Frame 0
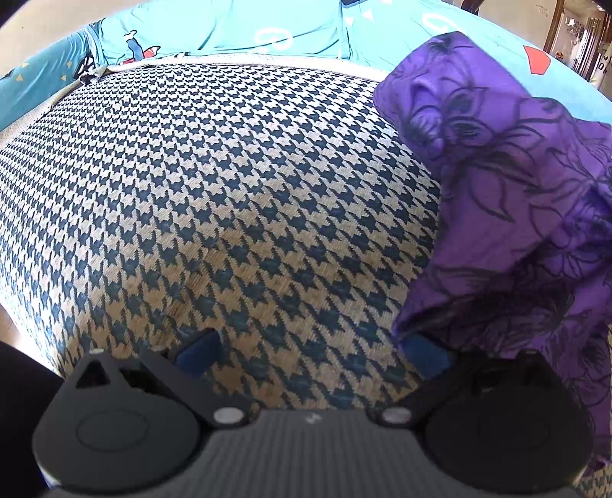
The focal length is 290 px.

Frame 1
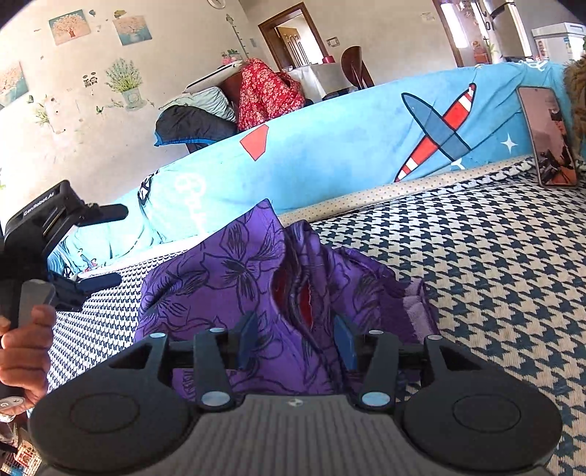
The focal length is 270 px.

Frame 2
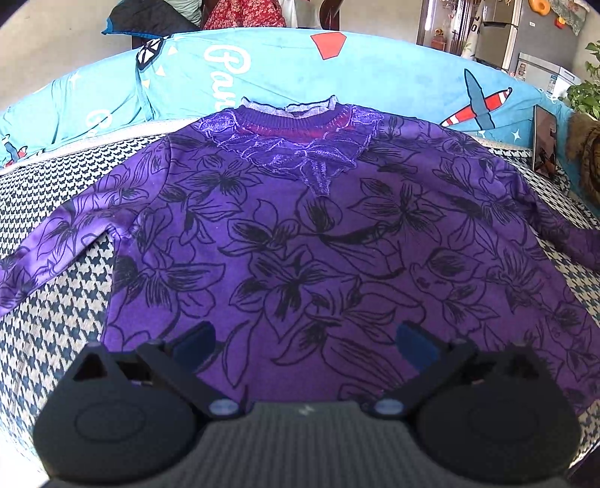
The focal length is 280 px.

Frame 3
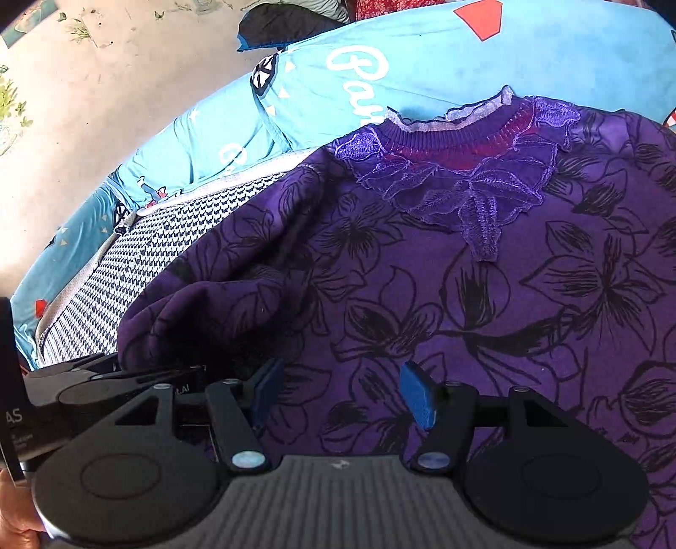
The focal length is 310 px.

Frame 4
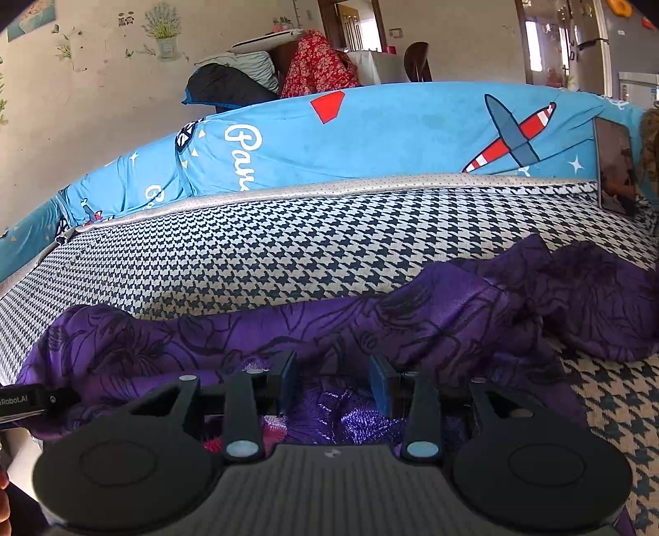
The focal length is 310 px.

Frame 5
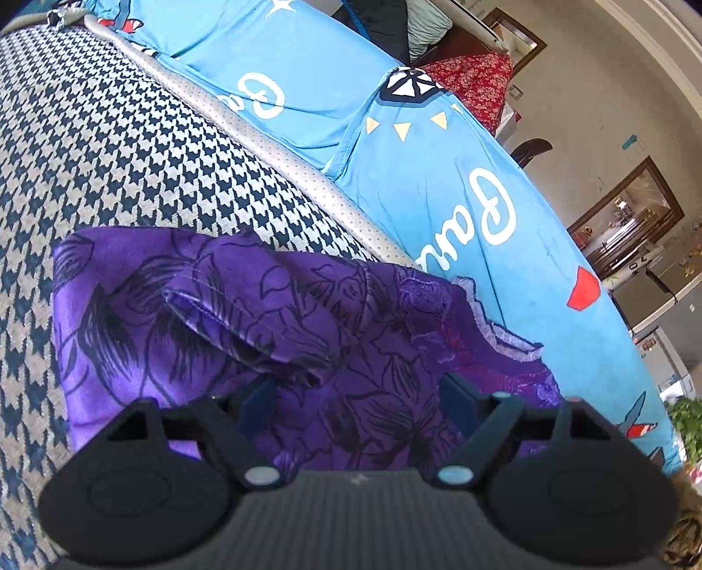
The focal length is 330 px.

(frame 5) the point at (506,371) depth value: 349 millimeters
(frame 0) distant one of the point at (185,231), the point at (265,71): the point at (265,71)
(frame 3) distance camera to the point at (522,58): 231 millimeters
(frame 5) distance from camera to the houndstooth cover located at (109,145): 201 millimeters
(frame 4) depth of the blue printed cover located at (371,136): 451 millimeters
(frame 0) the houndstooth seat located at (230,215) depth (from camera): 212 millimeters
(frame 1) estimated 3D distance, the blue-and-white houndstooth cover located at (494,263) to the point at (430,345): 192 millimeters
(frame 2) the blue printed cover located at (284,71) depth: 391 millimeters
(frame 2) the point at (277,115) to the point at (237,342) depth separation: 199 millimeters
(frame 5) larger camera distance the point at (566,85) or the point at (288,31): the point at (566,85)
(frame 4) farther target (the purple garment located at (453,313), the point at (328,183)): the point at (328,183)
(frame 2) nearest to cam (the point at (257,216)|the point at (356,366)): the point at (356,366)
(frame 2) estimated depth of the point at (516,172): 290 millimeters
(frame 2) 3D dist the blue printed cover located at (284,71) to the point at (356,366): 448 millimeters
